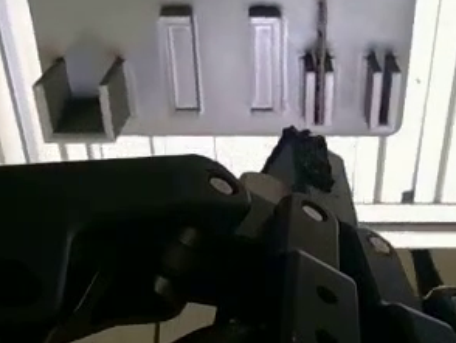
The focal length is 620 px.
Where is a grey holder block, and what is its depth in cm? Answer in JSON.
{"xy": [81, 95], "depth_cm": 35.0}
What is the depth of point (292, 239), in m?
0.104
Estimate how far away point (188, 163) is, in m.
0.110
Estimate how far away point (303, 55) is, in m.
0.338
